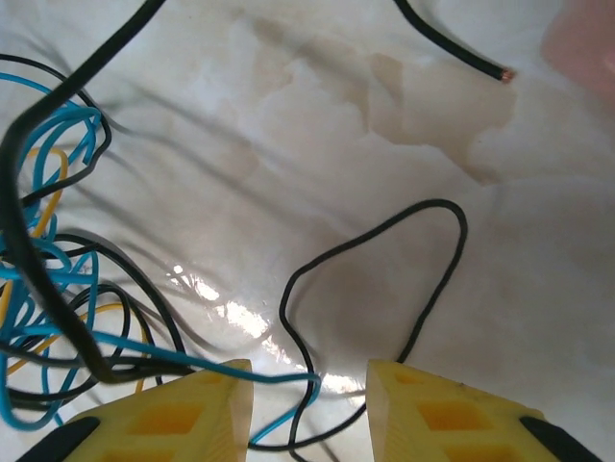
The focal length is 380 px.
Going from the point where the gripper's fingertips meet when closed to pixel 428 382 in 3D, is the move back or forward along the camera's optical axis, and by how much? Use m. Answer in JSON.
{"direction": "back", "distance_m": 0.017}

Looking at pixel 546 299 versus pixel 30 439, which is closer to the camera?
pixel 546 299

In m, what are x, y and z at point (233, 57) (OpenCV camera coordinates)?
(-0.022, -0.053, 0.112)

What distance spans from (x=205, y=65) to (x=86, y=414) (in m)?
0.10

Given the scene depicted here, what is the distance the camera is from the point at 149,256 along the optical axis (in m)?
0.13

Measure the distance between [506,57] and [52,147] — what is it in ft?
0.48

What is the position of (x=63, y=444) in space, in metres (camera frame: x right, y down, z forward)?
(-0.038, 0.032, 0.058)

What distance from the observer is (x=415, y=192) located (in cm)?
10.5

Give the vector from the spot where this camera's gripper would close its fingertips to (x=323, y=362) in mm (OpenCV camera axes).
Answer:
(4, 4, 24)

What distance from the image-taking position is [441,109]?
0.332 feet

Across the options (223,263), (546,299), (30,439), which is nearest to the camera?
(546,299)

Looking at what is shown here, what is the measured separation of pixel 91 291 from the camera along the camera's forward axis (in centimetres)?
12.6

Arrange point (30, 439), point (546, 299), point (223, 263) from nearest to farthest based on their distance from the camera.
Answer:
point (546, 299)
point (223, 263)
point (30, 439)

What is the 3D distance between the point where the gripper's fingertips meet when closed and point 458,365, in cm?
4.5

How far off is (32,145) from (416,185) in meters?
0.13

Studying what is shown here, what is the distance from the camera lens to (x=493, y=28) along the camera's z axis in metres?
0.10

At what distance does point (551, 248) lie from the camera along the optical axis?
0.10m

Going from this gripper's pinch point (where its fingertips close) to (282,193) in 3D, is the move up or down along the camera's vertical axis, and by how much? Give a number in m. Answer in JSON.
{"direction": "up", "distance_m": 0.048}

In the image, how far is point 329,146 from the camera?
0.358 feet

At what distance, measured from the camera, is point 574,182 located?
0.315ft

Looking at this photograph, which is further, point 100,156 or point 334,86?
point 100,156

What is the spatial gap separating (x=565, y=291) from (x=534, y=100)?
50mm

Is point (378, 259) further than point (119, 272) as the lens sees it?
No

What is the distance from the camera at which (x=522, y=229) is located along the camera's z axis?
100 millimetres

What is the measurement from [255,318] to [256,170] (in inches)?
1.82

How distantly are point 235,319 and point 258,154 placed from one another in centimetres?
5.3

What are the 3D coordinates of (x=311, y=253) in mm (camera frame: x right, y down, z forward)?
(1, 6, 114)
